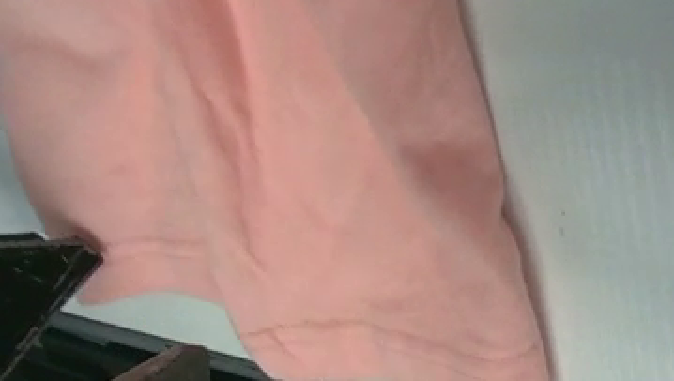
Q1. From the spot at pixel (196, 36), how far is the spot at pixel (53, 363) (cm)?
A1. 29.7 centimeters

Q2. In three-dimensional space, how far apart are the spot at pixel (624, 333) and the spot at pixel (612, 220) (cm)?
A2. 3.4 centimeters

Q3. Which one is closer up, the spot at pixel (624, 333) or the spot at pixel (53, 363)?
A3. the spot at pixel (624, 333)

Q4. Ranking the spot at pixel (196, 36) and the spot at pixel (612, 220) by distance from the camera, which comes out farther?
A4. the spot at pixel (196, 36)

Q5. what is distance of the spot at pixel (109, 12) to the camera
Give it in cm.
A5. 26.9 centimeters

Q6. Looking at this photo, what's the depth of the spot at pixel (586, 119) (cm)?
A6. 17.5 centimeters

